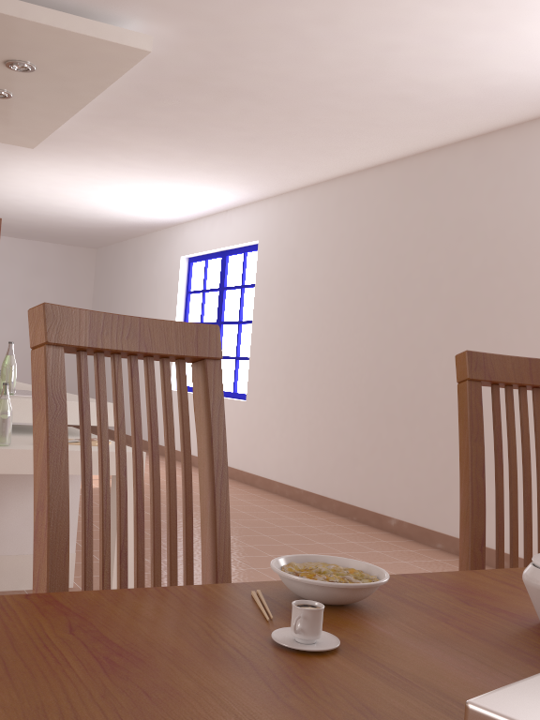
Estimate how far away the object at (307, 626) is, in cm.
79.1
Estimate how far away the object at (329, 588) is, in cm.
95.3
